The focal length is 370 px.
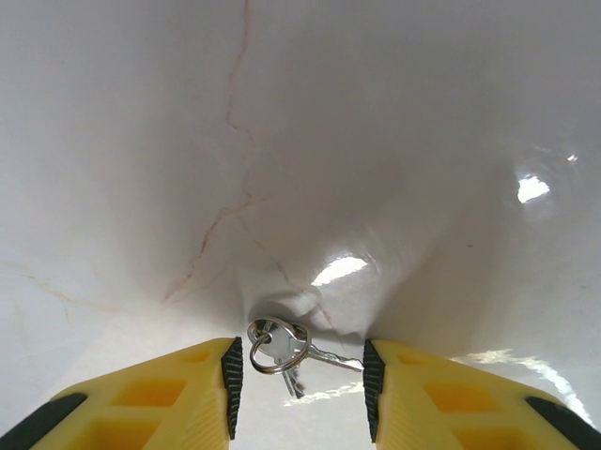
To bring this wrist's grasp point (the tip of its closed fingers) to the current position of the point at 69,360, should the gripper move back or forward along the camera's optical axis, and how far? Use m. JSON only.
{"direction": "forward", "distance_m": 0.035}

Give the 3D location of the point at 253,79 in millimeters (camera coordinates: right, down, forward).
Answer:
(-8, -27, 67)

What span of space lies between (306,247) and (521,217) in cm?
4.3

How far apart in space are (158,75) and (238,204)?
0.098ft

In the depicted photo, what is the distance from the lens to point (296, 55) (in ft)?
0.21

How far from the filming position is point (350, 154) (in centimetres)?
7.0

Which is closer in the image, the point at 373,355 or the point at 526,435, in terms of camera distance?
the point at 526,435

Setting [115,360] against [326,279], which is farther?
[115,360]

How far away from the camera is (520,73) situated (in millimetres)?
57

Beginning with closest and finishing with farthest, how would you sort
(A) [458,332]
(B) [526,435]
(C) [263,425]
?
(B) [526,435] < (A) [458,332] < (C) [263,425]

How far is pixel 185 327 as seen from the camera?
0.10 m

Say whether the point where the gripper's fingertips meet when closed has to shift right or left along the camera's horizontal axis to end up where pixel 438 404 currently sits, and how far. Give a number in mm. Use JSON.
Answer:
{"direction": "right", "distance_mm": 26}

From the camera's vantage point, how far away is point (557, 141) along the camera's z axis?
6.1 centimetres

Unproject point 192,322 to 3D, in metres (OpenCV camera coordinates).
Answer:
(-0.030, 0.027, 0.104)

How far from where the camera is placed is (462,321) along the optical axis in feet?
0.27

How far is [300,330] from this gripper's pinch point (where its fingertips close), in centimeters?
0.7

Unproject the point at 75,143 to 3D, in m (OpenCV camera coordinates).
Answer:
(-0.050, -0.018, 0.083)

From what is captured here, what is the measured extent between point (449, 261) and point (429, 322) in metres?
0.02

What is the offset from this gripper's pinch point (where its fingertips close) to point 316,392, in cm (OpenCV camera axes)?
(0.4, 1.5, 1.3)

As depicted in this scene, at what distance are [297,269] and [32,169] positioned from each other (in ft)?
0.23

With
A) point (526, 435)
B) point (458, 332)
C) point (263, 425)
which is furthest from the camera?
point (263, 425)

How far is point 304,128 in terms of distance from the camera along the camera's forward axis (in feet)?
0.23

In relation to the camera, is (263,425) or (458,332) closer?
(458,332)

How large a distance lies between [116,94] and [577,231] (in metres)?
0.09

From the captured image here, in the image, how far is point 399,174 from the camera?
70 millimetres

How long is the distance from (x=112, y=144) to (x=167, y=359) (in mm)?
48

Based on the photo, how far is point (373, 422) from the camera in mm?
89
